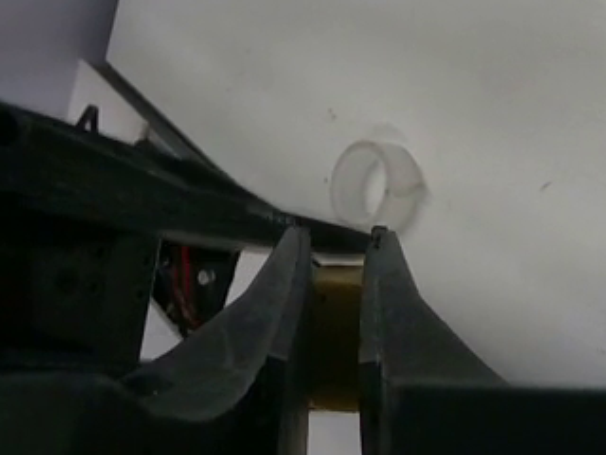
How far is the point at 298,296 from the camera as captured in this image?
0.351ft

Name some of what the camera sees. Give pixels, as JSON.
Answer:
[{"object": "clear ring", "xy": [379, 184]}, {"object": "block", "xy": [336, 338]}]

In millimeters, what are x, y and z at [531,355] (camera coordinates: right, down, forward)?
(99, 55, 322)

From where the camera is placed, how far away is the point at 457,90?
1.182ft

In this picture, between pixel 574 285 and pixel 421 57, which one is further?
pixel 421 57

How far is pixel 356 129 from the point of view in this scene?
426 mm

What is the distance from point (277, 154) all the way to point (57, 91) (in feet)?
1.328

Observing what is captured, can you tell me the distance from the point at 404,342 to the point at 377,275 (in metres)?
0.026

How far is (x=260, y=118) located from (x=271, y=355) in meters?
0.434

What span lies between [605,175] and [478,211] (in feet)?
0.231

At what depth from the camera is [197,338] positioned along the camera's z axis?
0.309 ft

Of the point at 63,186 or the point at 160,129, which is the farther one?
the point at 160,129

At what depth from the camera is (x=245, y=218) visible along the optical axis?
0.157 meters

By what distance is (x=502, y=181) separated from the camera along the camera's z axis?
0.336 meters

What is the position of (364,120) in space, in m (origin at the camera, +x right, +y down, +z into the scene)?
(0.035, -0.061, 0.420)

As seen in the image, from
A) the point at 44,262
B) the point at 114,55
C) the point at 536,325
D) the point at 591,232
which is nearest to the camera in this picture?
the point at 44,262

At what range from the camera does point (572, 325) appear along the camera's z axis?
0.999ft

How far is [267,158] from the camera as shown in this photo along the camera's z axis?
0.502 m
